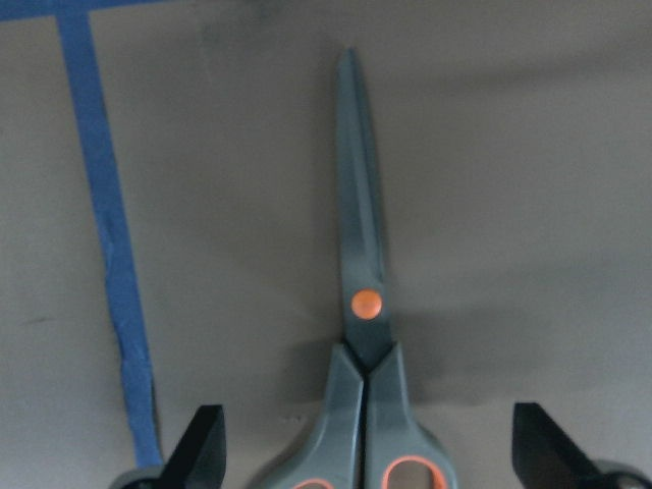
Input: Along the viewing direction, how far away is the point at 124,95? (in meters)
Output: ~0.142 m
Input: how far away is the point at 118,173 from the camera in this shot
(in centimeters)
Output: ~14.6 cm
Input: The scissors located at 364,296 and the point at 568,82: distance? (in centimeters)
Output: ~9.3 cm
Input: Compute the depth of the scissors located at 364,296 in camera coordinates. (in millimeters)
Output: ~153 mm
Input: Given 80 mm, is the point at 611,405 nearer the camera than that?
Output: no
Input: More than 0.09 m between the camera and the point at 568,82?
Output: yes
